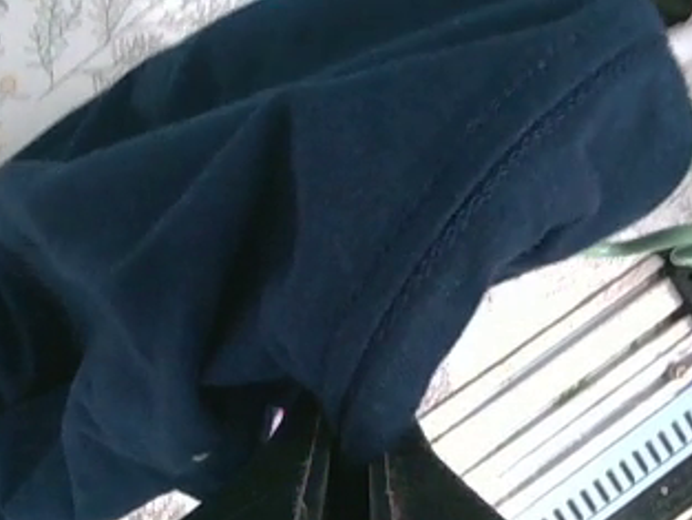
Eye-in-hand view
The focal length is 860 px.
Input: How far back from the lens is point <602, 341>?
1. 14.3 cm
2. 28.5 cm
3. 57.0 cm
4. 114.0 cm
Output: 3
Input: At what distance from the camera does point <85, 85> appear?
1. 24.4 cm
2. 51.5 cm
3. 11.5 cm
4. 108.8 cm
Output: 2
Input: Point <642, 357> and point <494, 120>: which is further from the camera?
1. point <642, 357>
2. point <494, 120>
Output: 1
